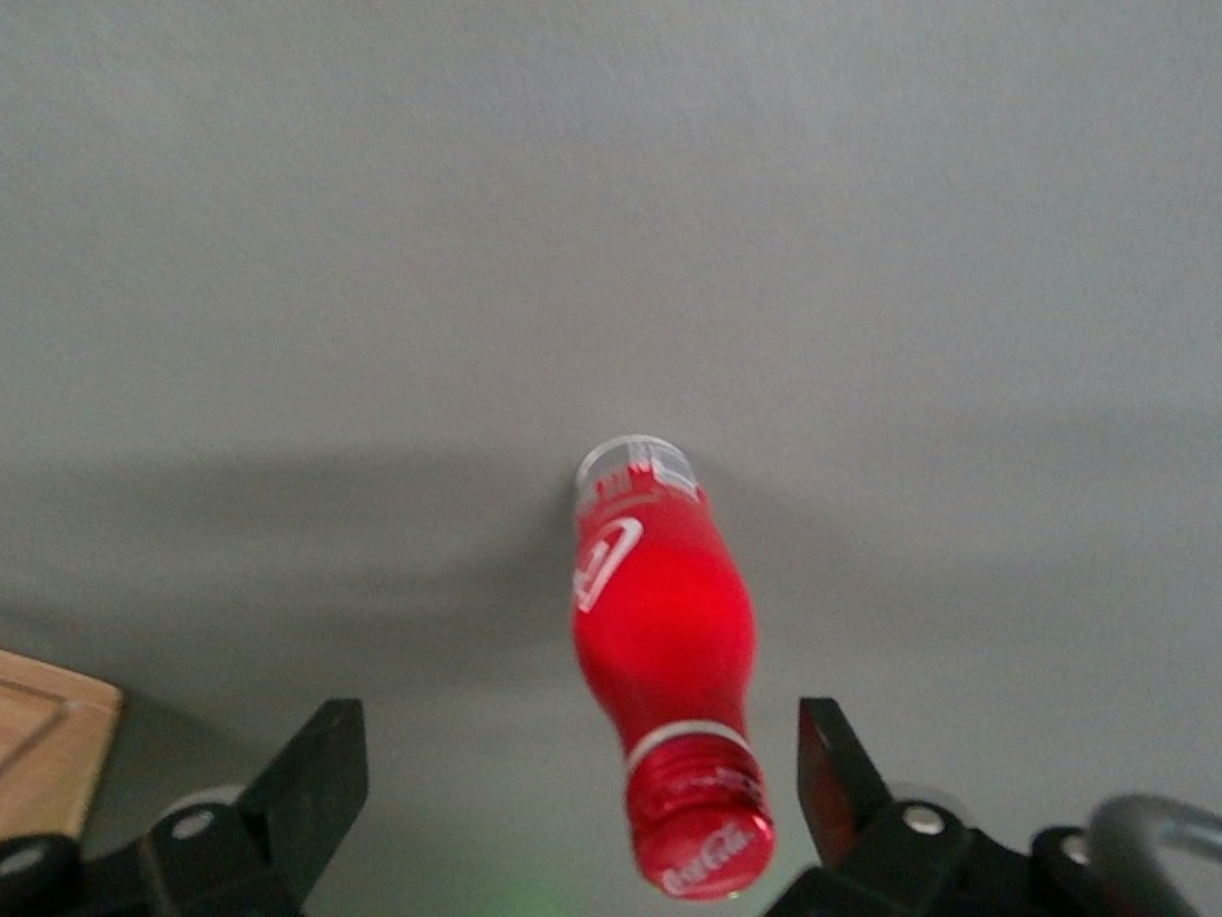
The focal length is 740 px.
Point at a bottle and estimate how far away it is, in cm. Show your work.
Pixel: (663, 629)
Edge pixels: (587, 681), (753, 654)
Apparent size = √((753 − 587)² + (681 − 654)²) = 168 px
Real size ≈ 4.2 cm
Depth = focal length × real size ÷ apparent size = 740 × 4.2 ÷ 168 = 18.5 cm
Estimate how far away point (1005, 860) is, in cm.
9.5
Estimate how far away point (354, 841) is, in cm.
34.7
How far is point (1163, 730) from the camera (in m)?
0.364
